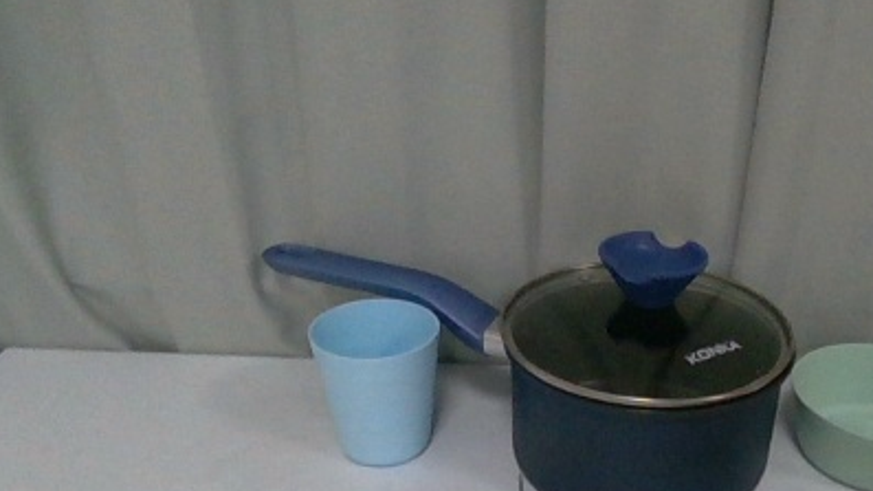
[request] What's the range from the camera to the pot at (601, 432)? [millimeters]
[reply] 464 mm
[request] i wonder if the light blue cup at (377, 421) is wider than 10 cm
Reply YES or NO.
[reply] NO
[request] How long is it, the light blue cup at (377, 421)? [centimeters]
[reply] 10.3 cm
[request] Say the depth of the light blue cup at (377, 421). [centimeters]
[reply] 52.1 cm
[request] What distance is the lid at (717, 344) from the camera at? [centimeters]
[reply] 48.3 cm
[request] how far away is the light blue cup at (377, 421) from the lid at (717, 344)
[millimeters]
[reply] 203 mm
